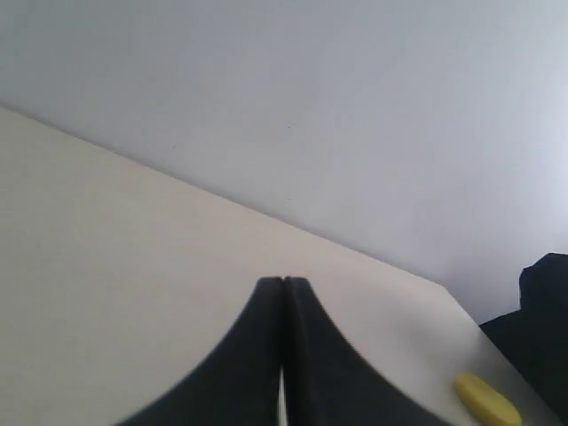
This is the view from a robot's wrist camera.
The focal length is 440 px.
measured distance point <466, 261> to point <245, 59> (inches)	32.1
measured distance point <475, 293> to point <350, 38> (inches)	34.8
measured distance point <424, 285> to point <25, 254> (inches)	35.0
point <245, 59> depth estimate (inches)	25.7
point <475, 293> observed depth (inches)	49.1
